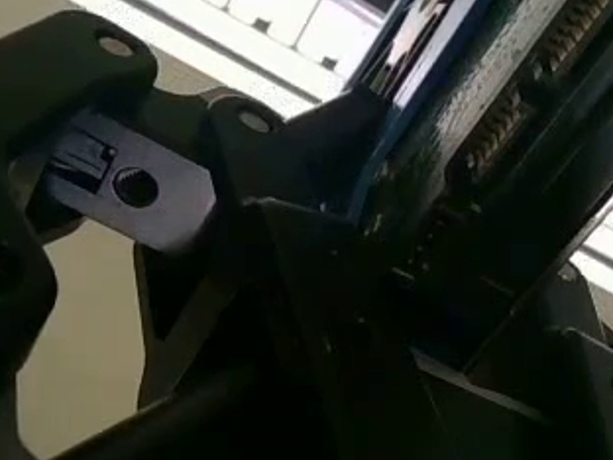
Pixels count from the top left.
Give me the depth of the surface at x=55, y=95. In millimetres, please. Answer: Roughly 97 millimetres from the viewpoint.
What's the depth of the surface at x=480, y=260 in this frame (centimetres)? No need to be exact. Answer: Looks like 11 centimetres.
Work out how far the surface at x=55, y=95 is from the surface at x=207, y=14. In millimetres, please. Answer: Around 320 millimetres.
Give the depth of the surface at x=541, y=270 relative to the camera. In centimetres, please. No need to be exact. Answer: Close to 11 centimetres.
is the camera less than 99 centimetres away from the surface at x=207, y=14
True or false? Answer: true
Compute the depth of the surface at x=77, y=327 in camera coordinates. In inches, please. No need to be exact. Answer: About 67 inches.
